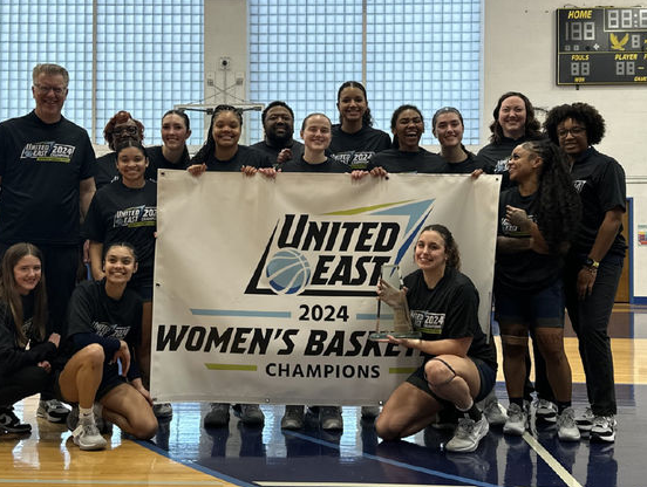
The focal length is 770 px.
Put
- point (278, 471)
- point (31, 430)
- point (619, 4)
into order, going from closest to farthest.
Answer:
point (278, 471) → point (31, 430) → point (619, 4)

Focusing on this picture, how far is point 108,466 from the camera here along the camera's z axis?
13.0 feet

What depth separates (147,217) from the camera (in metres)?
4.72

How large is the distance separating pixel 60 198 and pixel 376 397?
91.4 inches

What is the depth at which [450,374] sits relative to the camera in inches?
167

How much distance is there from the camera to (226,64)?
15096mm

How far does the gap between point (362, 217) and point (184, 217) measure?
1.10 metres

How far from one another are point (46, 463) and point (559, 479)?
264cm

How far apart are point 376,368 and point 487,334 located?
70 cm

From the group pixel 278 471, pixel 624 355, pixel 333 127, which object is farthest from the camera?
pixel 624 355

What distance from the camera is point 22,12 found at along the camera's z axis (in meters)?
15.5

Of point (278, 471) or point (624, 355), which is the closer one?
point (278, 471)

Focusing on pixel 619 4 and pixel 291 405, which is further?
pixel 619 4

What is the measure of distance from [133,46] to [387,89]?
5329mm

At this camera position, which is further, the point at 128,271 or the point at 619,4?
the point at 619,4

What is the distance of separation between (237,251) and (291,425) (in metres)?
1.14

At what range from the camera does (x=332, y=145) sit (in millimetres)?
5400

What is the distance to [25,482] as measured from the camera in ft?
12.0

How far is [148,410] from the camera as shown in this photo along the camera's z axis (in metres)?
4.44

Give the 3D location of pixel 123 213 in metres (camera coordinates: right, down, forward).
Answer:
(-1.23, -0.18, 4.67)

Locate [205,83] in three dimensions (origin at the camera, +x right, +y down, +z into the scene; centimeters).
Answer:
(-237, -321, 1523)

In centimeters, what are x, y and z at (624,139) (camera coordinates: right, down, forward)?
(573, -199, 1493)

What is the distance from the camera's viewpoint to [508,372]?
4782 mm
